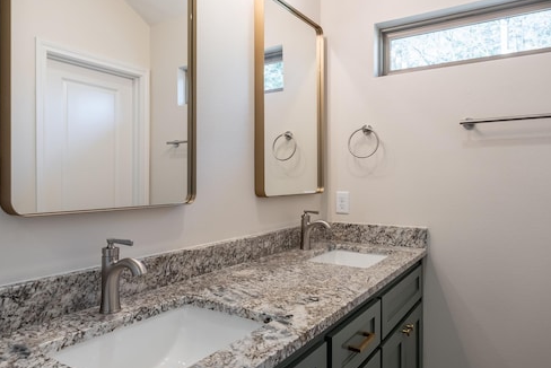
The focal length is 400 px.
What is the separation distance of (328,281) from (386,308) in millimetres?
295

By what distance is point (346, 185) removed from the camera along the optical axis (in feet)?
7.18

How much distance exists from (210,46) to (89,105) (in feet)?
1.93

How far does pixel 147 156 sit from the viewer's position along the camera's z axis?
1.19 meters

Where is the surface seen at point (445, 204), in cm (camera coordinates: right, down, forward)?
(80, 10, 194)

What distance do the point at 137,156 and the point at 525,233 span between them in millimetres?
1622

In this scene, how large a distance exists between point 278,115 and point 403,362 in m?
1.16

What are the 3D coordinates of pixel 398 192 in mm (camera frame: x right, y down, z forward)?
(608, 40, 2045)

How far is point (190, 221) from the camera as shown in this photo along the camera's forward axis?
4.49 feet

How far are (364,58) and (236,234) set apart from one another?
1.18 metres

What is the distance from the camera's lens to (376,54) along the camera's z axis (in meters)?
2.09

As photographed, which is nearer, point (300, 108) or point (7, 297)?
point (7, 297)

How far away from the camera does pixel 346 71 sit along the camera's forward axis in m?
2.16

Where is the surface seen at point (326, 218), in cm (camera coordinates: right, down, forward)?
(28, 19, 225)

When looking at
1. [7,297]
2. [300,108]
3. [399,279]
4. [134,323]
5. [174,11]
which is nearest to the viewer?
[7,297]

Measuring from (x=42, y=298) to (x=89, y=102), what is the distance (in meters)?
0.50

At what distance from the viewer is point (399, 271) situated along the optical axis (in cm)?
156

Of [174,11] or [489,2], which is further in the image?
[489,2]

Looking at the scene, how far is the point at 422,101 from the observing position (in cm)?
197

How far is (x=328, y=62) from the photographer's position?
87.3 inches

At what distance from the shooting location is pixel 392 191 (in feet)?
6.75

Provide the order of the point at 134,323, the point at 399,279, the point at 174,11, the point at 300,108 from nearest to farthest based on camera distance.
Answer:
the point at 134,323 → the point at 174,11 → the point at 399,279 → the point at 300,108

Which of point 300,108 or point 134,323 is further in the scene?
point 300,108
